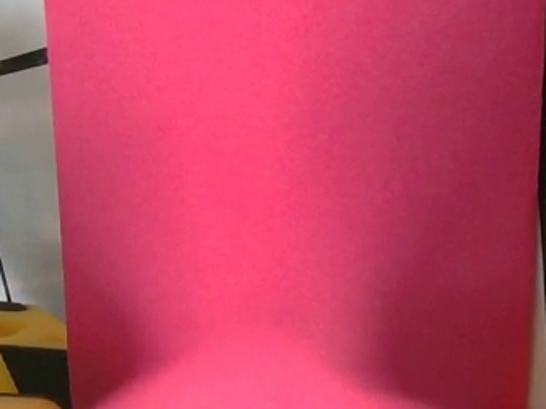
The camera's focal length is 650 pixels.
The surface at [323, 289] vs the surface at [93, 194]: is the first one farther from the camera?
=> No.
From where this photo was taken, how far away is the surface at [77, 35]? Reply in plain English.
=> The camera is 146 mm from the surface at [77, 35].
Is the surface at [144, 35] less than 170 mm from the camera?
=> Yes.
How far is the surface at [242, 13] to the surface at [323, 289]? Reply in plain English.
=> The distance is about 47 mm.
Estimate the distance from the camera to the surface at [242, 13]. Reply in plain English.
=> The surface at [242, 13] sits about 106 mm away.
